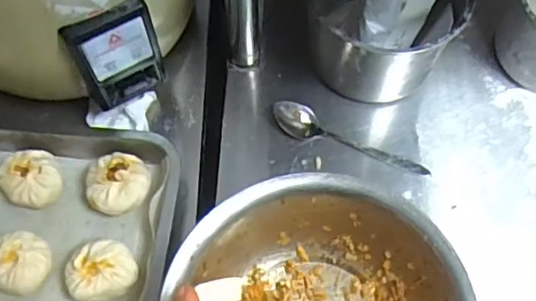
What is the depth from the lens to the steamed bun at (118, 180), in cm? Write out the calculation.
Edge pixels: (85, 184), (150, 184)
True size across the view ≈ 6.8 cm
Apparent size = 150 - 85 = 65 px
Focal length ≈ 570 px
Depth = focal length * true size / apparent size = 570 * 6.8 / 65 = 59.6 cm
